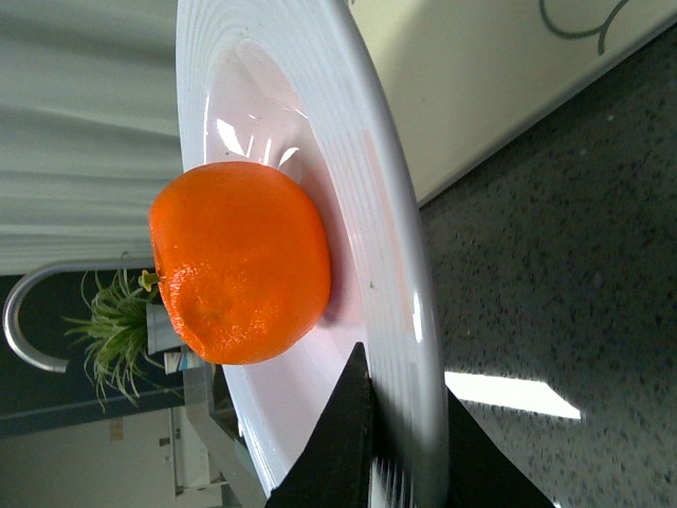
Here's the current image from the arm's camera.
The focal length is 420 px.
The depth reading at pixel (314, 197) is 0.15 meters.
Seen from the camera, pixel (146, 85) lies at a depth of 0.51 meters.
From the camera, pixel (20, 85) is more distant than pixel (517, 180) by 0.29 meters.
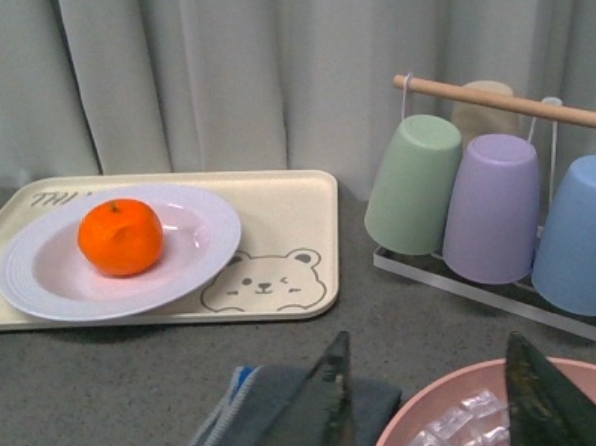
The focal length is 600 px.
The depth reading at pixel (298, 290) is 0.57 meters.
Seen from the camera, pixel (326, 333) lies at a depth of 0.53 meters.
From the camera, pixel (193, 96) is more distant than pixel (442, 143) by 0.22 meters.
